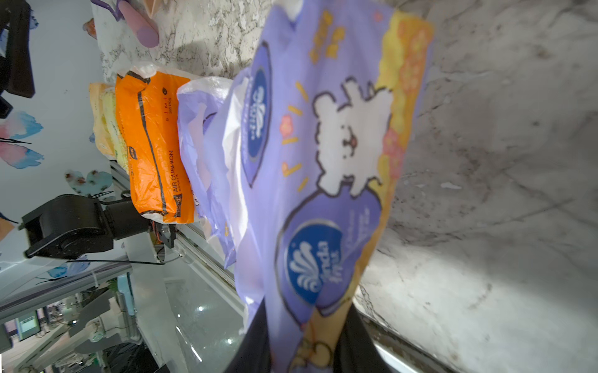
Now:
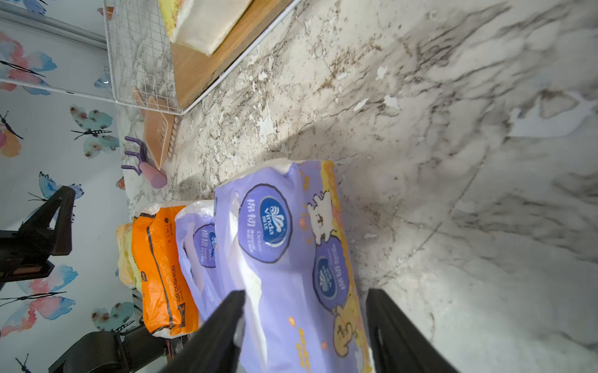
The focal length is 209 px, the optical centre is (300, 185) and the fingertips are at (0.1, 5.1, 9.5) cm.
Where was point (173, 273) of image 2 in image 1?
[170, 159]
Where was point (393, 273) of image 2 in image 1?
[461, 234]
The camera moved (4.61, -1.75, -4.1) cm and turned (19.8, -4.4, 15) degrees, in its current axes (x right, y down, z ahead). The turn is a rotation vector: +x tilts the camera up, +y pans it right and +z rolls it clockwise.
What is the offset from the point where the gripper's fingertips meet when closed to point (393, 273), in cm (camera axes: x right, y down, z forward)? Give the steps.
Match in image 1: (461, 234)
Lens distortion: small
Corrected for the turn = (461, 234) rotated by (-19.8, 4.4, -15) degrees = (530, 268)
Shift in x = 530 - 393 = 137 px
Pixels from centre = 530 - 300 = 230 px
Depth = (focal length * move right - pixels from centre * move ahead) / shift = (209 * 4.61 - 230 * (-4.1)) / 137 = (963.49 - (-943)) / 137 = 1906.49 / 137 = 13.9 cm
Right of the camera: about 6.2 cm
Down from the camera: about 5.4 cm
From the fingertips = (right, down, depth) - fingertips = (6.2, 5.4, 13.9) - (0.1, 5.1, 9.5) = (6.1, 0.3, 4.4) cm
Between the fingers? no
